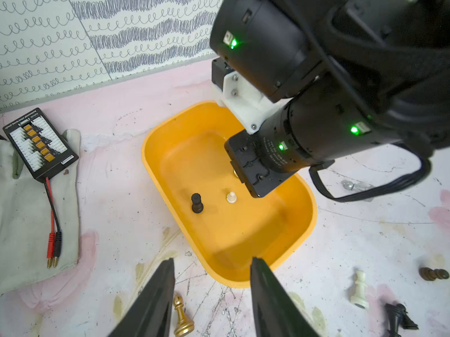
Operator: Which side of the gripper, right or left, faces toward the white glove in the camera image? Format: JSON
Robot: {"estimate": "left"}
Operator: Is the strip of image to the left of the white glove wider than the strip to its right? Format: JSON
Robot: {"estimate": "no"}
